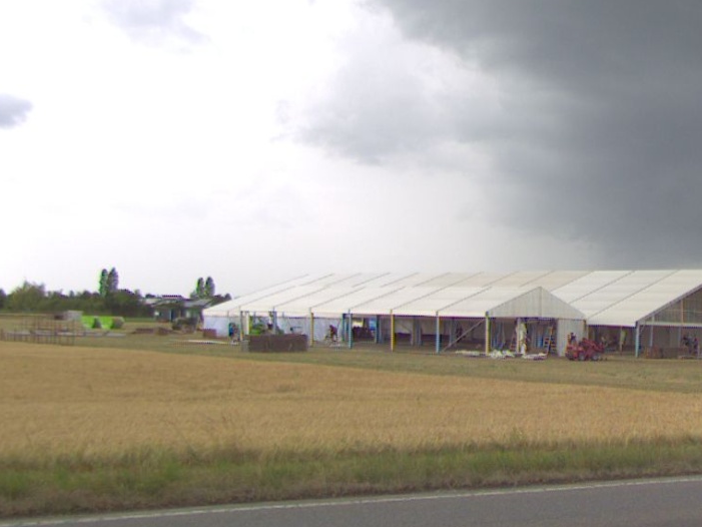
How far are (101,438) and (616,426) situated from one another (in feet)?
25.0

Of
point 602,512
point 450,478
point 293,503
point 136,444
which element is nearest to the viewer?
point 602,512

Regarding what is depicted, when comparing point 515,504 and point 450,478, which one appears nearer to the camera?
point 515,504

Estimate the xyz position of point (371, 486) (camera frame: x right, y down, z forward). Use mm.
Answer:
(205, 2129, 9855)

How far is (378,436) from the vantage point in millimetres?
13933

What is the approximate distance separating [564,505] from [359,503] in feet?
6.10

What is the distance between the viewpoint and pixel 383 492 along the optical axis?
9.54 meters

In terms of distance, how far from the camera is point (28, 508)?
8897mm

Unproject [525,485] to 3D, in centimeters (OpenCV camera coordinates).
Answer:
(174, 214, 969)

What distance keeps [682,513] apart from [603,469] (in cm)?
284

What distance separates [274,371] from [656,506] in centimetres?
2710

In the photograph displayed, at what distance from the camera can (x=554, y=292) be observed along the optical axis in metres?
77.2

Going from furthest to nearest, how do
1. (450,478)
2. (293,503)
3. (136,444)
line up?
(136,444)
(450,478)
(293,503)

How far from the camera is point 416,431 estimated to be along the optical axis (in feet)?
47.2

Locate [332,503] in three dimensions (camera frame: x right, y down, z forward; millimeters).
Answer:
(-146, 2060, 8925)

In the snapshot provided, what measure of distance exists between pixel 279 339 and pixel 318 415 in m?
57.4

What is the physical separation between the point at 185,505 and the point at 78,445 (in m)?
4.50

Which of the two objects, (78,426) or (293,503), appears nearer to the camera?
(293,503)

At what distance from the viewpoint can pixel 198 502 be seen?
9012 mm

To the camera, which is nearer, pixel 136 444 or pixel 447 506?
pixel 447 506

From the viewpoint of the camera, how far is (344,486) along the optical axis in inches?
385

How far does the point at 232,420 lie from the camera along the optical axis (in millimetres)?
15718

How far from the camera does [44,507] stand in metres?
8.94
